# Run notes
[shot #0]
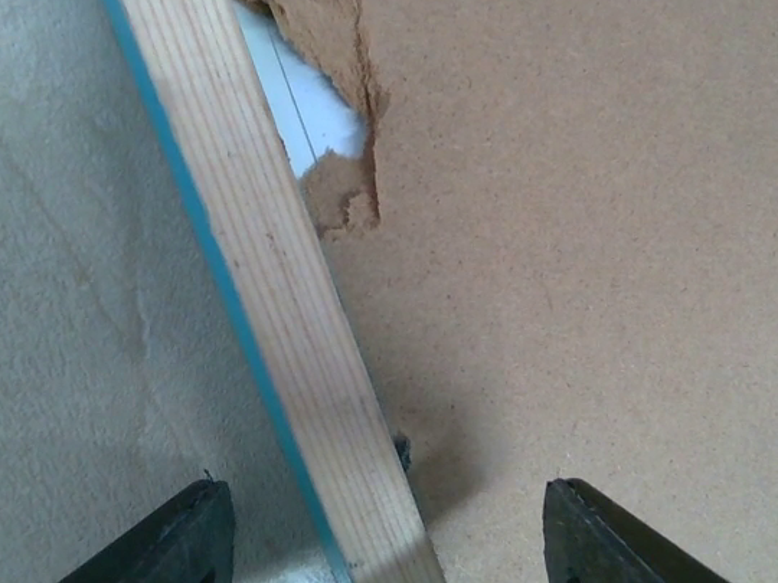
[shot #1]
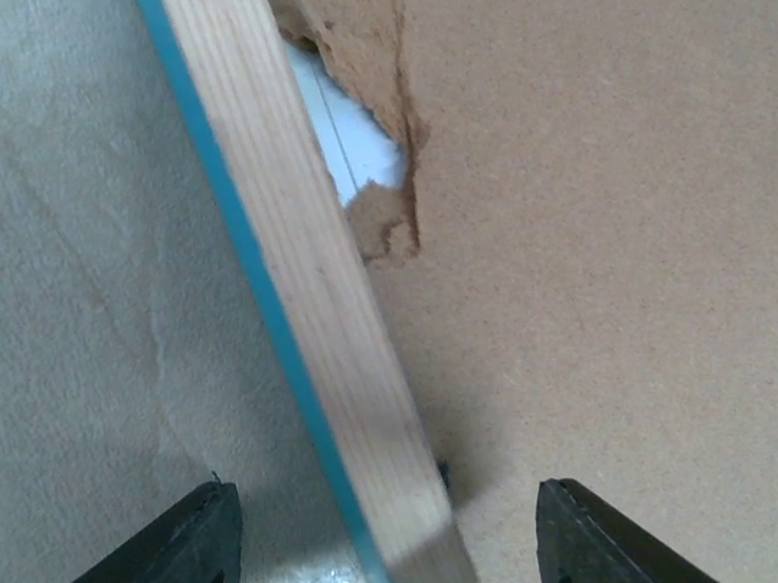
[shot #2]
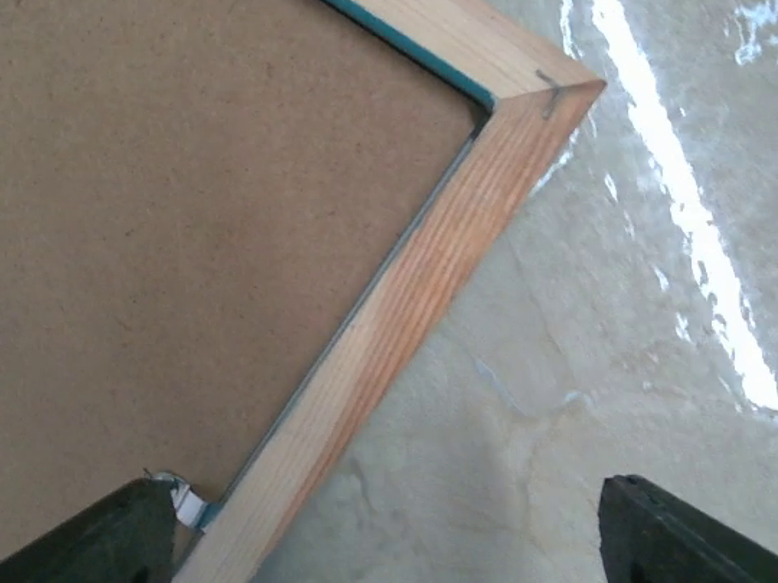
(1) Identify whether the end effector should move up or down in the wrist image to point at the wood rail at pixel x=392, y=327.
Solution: up
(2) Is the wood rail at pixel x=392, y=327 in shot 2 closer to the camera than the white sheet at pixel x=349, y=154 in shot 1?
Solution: No
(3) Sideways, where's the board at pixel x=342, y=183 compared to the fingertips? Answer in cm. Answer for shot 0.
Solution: left by 0.9
